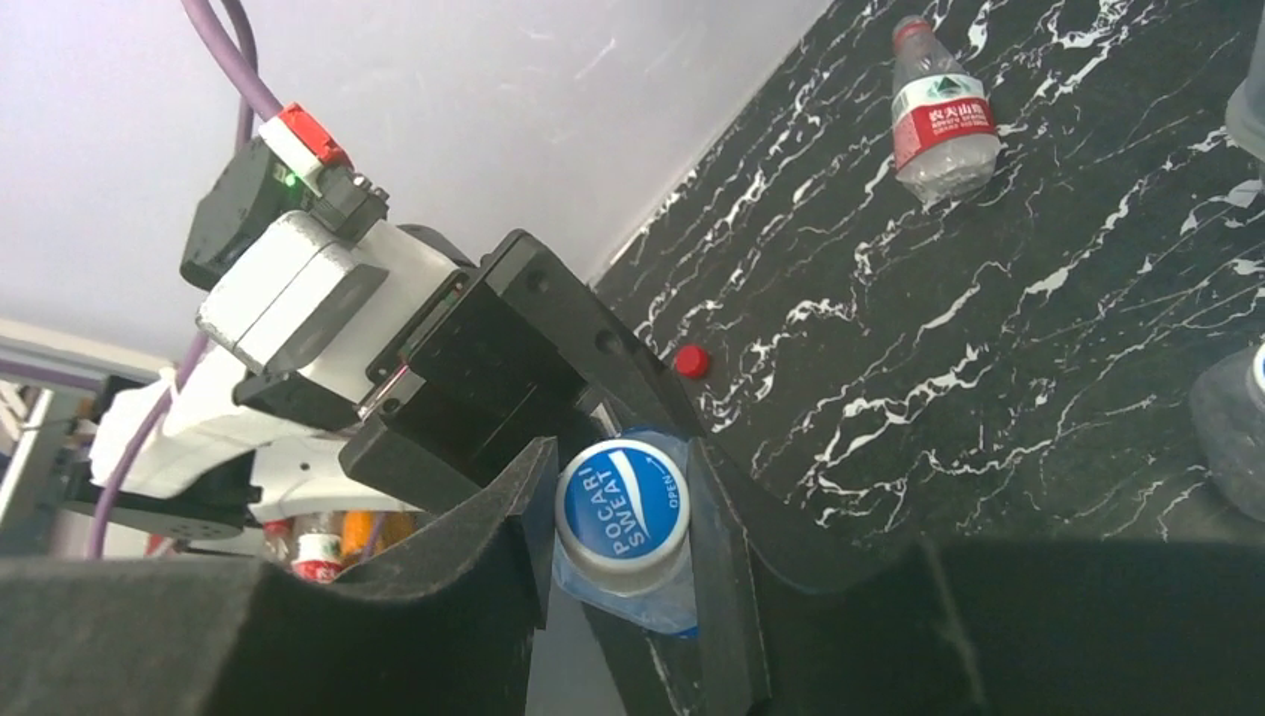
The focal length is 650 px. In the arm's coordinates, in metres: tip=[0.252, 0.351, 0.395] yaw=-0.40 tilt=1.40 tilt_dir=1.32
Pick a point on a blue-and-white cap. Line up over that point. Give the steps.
Blue-and-white cap: at (622, 500)
Where the gripper would land: (1024, 592)
Offset right in the picture ≈ 0.009 m, after correcting for the viewing angle (in raw pixels, the point is left of the landing spot)
Offset up in the picture ≈ -0.016 m, after correcting for the viewing angle (in raw pixels, the point is above the landing spot)
Picture right, in the arm's axes = (cos(yaw), sin(yaw)) = (cos(-0.40), sin(-0.40)) = (0.921, -0.389)
Picture up, in the arm's axes = (-sin(yaw), cos(yaw)) = (0.389, 0.921)
Move = offset right · picture right + offset up · picture up = 0.009 · (0.921, -0.389) + (-0.016) · (0.389, 0.921) = (0.002, -0.018) m
New position = tip + move = (0.252, 0.351) + (0.002, -0.018) = (0.254, 0.333) m
Length of the move = √(0.002² + (-0.018)²) = 0.018 m
Lined up to begin with (within 0.02 m)? 0.018 < 0.02, so yes
